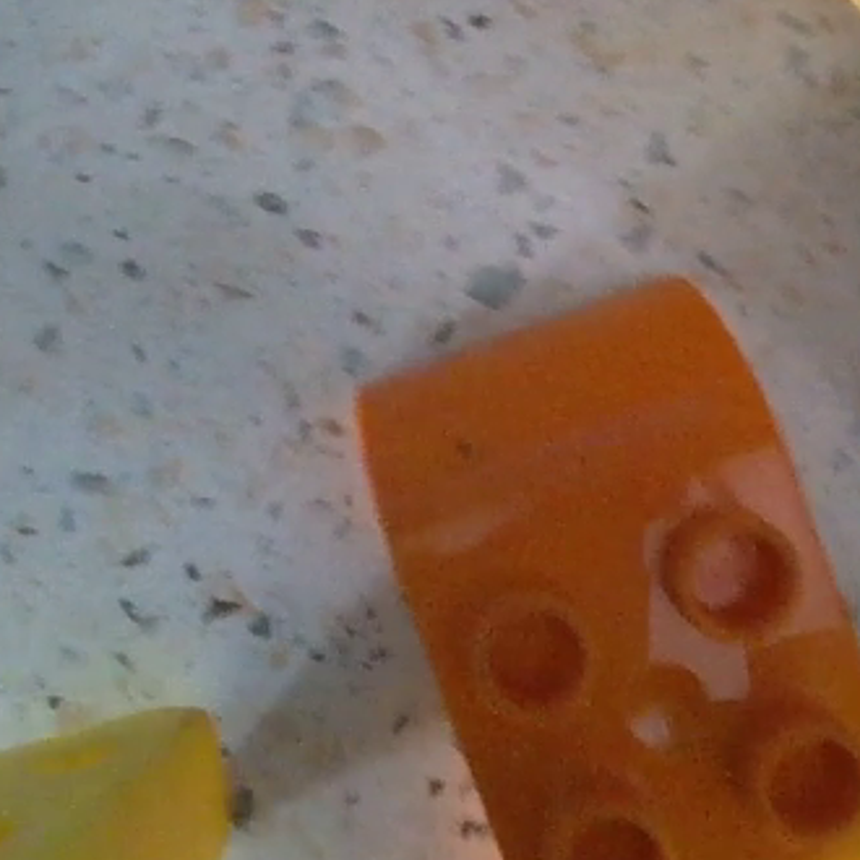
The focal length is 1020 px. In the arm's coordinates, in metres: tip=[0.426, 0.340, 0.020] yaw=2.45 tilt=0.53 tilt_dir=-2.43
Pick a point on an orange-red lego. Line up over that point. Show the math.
Orange-red lego: pixel (637, 704)
Spot straight below the gripper: (563, 751)
Offset right in the image ≈ 0.004 m
Offset up in the image ≈ 0.009 m
Image right, in the arm's axes = (cos(yaw), sin(yaw)) = (cos(2.45), sin(2.45)) = (-0.770, 0.638)
Image up, in the arm's axes = (-sin(yaw), cos(yaw)) = (-0.638, -0.770)
Move = offset right × image right + offset up × image up = 0.004 × (-0.770, 0.638) + 0.009 × (-0.638, -0.770) = (-0.009, -0.004) m
New position = tip + move = (0.426, 0.340) + (-0.009, -0.004) = (0.417, 0.336) m
Distance to move = √((-0.009)² + (-0.004)²) = 0.010 m
Lined up to begin with (within 0.02 m)? 0.010 < 0.02, so yes
